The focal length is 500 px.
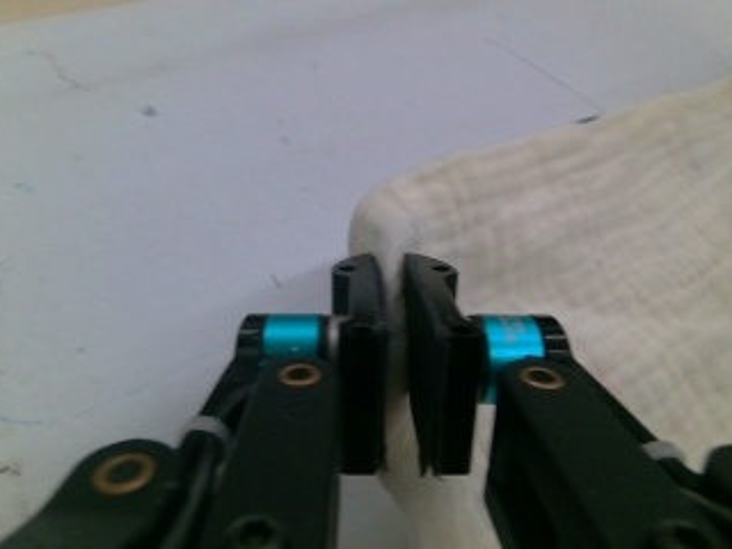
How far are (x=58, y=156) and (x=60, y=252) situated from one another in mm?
48

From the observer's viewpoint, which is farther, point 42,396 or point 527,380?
point 42,396

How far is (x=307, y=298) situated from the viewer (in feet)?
0.52

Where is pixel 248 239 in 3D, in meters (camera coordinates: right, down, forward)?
(-0.040, -0.012, 0.168)

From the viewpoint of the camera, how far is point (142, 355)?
13.6 centimetres

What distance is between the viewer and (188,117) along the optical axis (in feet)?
0.67

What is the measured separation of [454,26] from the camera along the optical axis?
0.29m

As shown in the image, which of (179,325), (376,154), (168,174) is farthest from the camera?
(376,154)

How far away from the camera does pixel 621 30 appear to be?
321 millimetres

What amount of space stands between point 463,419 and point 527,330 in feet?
0.06

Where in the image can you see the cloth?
(637, 229)

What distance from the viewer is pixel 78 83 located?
206mm

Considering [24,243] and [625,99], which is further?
[625,99]

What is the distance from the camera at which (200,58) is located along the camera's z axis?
0.23 meters

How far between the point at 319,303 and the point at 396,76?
0.471 ft

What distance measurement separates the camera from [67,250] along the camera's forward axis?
15.3 centimetres

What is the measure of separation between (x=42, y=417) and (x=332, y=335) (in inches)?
3.57

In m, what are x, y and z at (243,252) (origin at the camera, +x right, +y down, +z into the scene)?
(-0.041, -0.007, 0.164)
